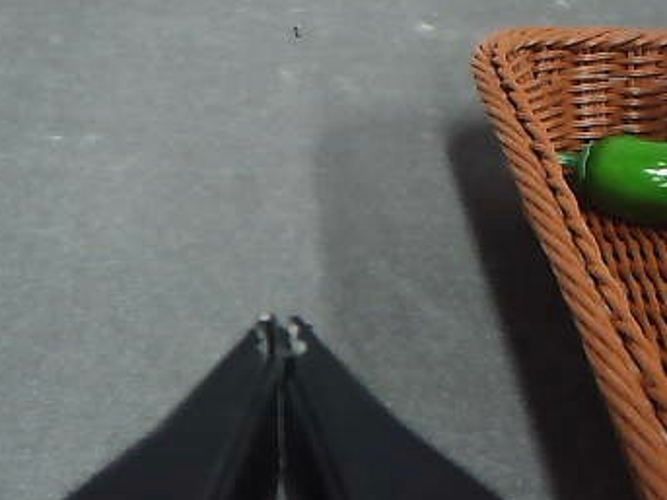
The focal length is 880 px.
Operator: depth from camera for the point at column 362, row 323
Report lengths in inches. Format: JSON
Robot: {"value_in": 12.3}
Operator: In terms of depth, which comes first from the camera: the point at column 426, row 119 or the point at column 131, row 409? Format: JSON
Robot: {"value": "point at column 131, row 409"}
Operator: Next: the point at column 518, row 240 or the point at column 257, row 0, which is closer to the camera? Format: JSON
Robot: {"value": "point at column 518, row 240"}
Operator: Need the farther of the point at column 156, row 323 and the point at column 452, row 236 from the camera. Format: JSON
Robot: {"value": "point at column 452, row 236"}
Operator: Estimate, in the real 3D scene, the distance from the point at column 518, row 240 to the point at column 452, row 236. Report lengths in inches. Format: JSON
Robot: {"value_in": 1.0}
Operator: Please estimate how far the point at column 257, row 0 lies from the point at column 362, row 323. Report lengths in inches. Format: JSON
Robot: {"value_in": 11.6}
